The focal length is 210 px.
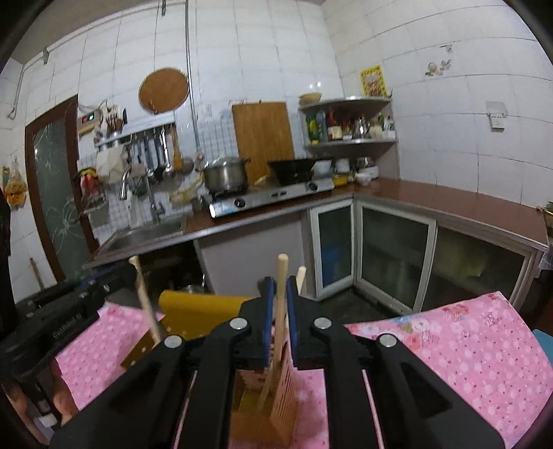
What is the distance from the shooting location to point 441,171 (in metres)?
1.08

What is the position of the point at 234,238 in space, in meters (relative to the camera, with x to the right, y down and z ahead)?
(-0.210, 0.058, 1.039)

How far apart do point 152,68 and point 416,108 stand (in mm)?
1902

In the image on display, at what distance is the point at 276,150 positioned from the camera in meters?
1.52

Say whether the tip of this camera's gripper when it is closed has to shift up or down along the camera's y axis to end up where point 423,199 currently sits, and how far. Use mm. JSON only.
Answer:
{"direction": "up", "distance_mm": 171}

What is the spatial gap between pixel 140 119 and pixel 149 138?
0.615 feet

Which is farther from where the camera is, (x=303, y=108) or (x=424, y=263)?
(x=303, y=108)

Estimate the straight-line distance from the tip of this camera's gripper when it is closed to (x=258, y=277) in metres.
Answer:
1.06

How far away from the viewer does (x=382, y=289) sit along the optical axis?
1.18 meters

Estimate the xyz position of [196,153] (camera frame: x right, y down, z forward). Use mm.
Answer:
(-550, -500, 1309)

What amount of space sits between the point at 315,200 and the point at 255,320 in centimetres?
107.5

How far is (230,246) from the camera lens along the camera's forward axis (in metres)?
1.04

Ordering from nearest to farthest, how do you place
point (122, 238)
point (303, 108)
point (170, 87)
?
point (122, 238), point (170, 87), point (303, 108)

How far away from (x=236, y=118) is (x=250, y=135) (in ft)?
0.52

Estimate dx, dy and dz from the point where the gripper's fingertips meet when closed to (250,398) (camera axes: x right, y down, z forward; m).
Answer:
(-0.035, 0.180, 0.072)

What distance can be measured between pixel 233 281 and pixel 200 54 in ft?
5.28

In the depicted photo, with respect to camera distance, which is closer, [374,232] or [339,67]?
[374,232]

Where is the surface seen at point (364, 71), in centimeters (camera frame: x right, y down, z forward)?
(74.0, -131.4, 133.2)

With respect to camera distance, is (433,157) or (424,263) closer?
(424,263)

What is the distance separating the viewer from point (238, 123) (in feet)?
4.50

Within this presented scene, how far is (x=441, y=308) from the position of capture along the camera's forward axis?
0.28 metres

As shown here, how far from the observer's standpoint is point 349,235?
1280 mm

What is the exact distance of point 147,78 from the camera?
1002mm

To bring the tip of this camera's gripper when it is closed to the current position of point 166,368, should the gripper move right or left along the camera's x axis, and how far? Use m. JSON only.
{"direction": "left", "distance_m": 0.038}

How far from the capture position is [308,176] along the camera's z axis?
126.7cm

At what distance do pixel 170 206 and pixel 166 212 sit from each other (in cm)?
5.5

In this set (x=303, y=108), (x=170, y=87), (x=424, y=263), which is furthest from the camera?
(x=303, y=108)
